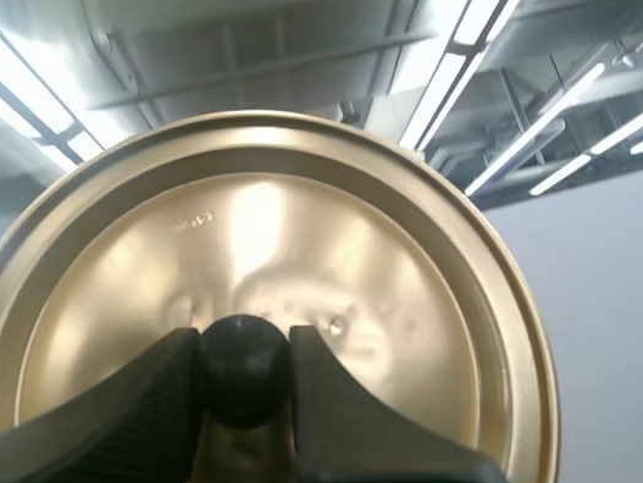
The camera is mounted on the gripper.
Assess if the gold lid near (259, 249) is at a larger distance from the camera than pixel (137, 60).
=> No
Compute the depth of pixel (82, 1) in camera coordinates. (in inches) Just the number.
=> 72.5
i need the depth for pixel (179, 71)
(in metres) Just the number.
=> 2.221
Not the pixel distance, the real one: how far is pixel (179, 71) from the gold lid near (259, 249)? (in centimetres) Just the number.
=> 231.7
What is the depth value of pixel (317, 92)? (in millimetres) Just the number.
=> 2688
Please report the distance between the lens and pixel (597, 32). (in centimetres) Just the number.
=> 247.7
